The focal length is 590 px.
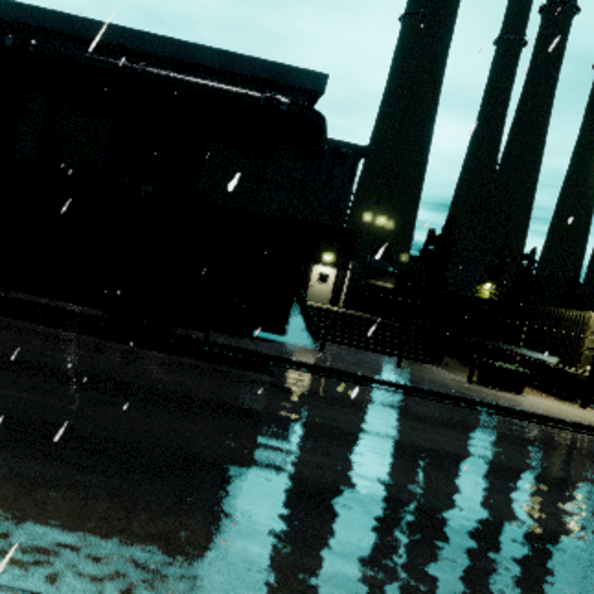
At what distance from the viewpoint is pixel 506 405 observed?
72.0ft

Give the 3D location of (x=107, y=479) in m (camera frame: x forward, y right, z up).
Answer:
(6.96, -2.36, -2.25)

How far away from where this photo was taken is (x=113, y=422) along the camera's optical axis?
361 inches

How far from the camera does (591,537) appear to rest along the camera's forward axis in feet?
33.2

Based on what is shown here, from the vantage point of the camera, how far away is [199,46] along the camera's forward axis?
2218 cm

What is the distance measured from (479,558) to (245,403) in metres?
6.15

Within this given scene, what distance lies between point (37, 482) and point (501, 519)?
7027mm

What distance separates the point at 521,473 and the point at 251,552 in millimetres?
8721

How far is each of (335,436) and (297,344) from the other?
12.8m

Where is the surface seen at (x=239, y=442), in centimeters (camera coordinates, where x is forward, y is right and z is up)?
(1000, -105, -248)

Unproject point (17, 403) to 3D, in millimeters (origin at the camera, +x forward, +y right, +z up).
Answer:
(8746, -4474, -1719)

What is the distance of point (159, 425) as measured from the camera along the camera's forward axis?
31.7 ft

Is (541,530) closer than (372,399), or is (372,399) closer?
(541,530)

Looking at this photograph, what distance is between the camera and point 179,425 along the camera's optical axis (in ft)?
32.7

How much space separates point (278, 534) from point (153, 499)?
1503 millimetres

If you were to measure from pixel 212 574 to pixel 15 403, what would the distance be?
16.2 ft

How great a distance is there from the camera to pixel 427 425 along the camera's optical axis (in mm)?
15911

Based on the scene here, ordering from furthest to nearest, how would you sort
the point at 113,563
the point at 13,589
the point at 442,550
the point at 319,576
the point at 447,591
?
1. the point at 442,550
2. the point at 447,591
3. the point at 319,576
4. the point at 113,563
5. the point at 13,589

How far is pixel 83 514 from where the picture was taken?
5.92m

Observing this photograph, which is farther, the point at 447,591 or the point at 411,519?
the point at 411,519

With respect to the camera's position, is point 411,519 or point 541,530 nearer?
point 411,519

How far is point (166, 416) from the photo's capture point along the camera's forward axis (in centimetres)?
1032

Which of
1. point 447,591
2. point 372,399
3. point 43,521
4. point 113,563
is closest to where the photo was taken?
point 113,563
